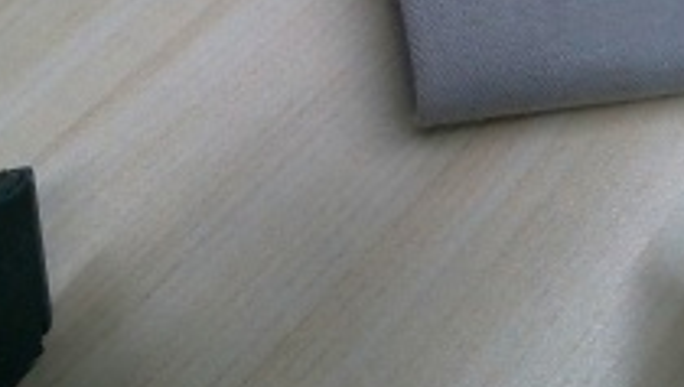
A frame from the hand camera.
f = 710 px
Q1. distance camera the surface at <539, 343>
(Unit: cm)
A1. 10.2 cm

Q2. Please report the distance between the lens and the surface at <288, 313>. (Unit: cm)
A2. 10.3 cm

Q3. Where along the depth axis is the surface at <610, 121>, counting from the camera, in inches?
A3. 4.6 in

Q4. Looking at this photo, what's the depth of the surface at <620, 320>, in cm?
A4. 10.4 cm

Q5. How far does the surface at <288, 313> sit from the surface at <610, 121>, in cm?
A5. 6.1 cm

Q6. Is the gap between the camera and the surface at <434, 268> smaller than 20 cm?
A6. Yes

